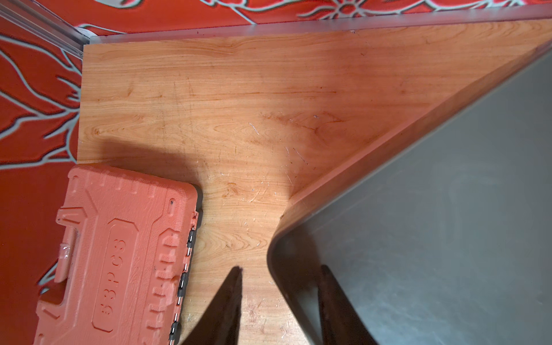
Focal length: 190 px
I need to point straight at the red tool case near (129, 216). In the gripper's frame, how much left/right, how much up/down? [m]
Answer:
left: 0.208 meters, down: 0.091 meters
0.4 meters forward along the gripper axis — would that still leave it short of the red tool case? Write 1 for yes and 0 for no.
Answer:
0
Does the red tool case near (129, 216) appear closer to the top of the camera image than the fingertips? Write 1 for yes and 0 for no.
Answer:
1
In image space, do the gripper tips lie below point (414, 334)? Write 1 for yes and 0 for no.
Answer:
0
